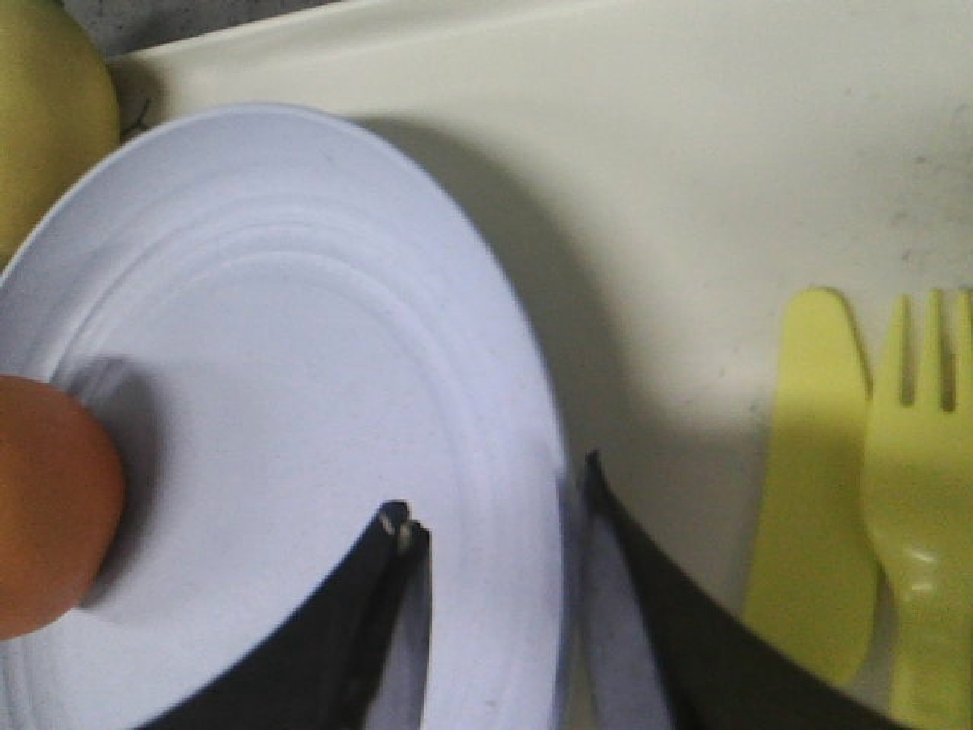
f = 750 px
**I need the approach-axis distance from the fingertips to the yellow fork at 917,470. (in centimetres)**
1.8 centimetres

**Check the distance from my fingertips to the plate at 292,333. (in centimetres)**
10.9 centimetres

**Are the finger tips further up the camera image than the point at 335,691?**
yes

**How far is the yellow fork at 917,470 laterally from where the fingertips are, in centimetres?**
7.2 centimetres right

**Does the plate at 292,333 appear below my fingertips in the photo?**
no

